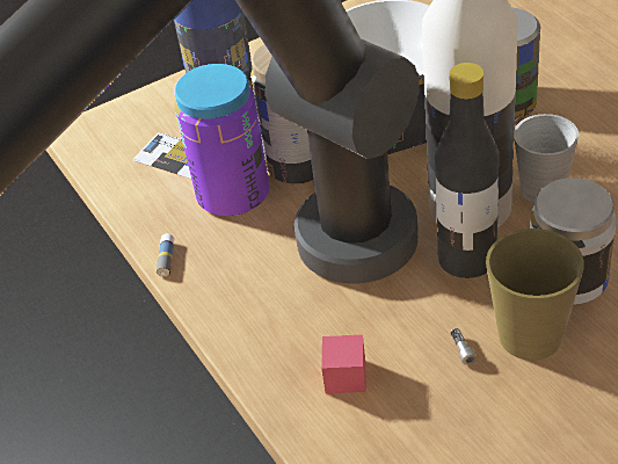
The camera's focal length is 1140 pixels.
Please compare the surface at (x=281, y=35) and the cup @ (x=544, y=140) and say which is nearer to the camera. Reply in plain English. Comparing the surface at (x=281, y=35) with the cup @ (x=544, y=140), the nearer to the camera is the surface at (x=281, y=35).
i need the depth for the battery @ (x=165, y=255)
Reply in plain English. By my estimate, the battery @ (x=165, y=255) is 1.19m from the camera.
checking depth order, the surface at (x=104, y=411) or the jar @ (x=222, y=139) nearer the camera? Reply in plain English. Comparing the surface at (x=104, y=411) and the jar @ (x=222, y=139), the smaller distance from the camera belongs to the jar @ (x=222, y=139).
What is the Euclidean distance between the battery @ (x=165, y=255) and the cup @ (x=544, y=140)? Reply in plain English. Going straight from the battery @ (x=165, y=255) to the cup @ (x=544, y=140) covers 0.42m.
How far off is the surface at (x=129, y=181) from whoever took this picture? Reply in plain English. The distance between the lens and the surface at (x=129, y=181) is 1.30m.
Depth reading at the surface at (x=174, y=60)? Reply in plain English. From the viewpoint of this photo, the surface at (x=174, y=60) is 2.86m away.
Estimate the camera's range to the surface at (x=528, y=113). Reply in plain English. The range from the camera to the surface at (x=528, y=113) is 1.30m.
From the viewpoint of this shot, is the surface at (x=165, y=247) under 0.8m away? True or false? False
